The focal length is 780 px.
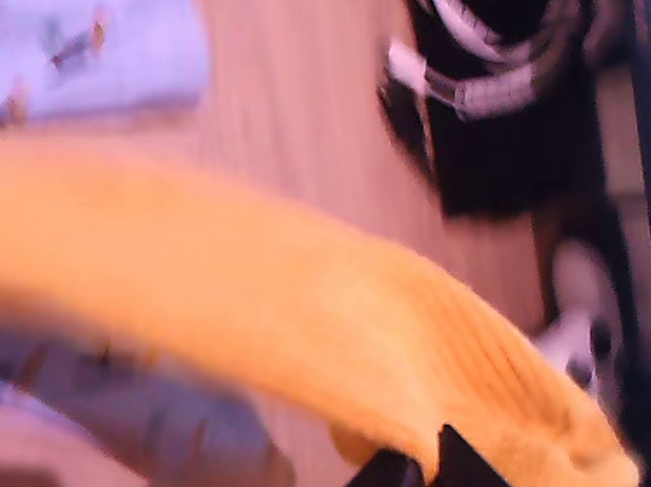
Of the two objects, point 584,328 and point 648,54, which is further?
point 584,328

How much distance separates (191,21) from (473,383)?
220 millimetres

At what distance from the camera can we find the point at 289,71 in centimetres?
37.8

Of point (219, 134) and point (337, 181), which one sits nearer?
point (219, 134)

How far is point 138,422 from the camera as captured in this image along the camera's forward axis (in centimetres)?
31.2

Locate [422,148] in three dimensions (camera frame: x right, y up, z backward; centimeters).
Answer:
(5.3, 5.2, -42.7)

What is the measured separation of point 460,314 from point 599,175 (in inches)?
16.80

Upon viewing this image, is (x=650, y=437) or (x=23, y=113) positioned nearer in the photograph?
(x=23, y=113)

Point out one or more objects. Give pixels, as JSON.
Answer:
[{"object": "mustard-orange ribbed sock", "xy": [249, 298]}]

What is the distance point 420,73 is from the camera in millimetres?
424

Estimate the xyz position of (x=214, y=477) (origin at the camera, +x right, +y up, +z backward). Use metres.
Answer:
(-0.047, -0.099, -0.336)

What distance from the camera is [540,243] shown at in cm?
50.3

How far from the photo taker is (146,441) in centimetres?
31.7

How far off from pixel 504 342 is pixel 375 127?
28.1cm

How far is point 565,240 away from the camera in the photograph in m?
0.52

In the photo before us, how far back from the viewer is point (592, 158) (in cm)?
52.5

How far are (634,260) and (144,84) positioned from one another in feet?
1.22

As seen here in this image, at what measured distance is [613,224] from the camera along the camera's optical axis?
53.7 centimetres
